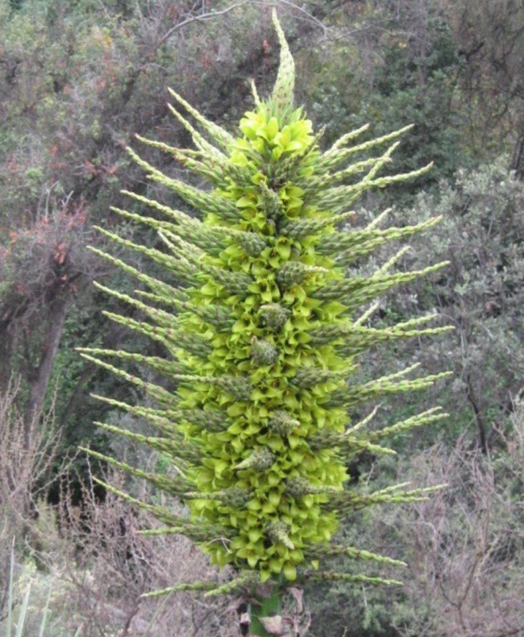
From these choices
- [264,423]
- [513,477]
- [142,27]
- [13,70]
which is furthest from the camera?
[13,70]

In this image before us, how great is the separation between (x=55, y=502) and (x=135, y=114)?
236 inches

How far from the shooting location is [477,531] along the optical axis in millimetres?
8195

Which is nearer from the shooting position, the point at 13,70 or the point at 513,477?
the point at 513,477

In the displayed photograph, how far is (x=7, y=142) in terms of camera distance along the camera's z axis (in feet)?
49.5

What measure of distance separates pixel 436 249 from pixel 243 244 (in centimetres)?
718

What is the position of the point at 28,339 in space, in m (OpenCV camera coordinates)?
(-3.09, 0.28, 14.55)

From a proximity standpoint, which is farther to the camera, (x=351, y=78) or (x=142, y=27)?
(x=351, y=78)

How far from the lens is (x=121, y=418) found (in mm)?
13836

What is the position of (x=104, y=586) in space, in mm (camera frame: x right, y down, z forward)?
(-1197, 2028, 8320)

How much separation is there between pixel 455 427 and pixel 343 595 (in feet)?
7.05

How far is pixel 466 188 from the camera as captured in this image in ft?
37.1

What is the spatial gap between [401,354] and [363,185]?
22.7 ft

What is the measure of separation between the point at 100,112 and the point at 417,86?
470 cm

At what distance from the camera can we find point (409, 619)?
870cm

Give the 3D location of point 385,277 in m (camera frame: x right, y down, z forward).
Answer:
(0.44, -0.15, 3.95)

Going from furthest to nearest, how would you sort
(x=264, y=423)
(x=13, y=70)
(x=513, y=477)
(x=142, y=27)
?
(x=13, y=70)
(x=142, y=27)
(x=513, y=477)
(x=264, y=423)

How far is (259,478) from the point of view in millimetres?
3840

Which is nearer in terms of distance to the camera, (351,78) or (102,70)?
(102,70)

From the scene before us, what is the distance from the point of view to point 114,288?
14461 mm

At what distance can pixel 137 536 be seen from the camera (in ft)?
27.4

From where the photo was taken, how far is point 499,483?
9562mm

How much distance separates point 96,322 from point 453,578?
852 cm
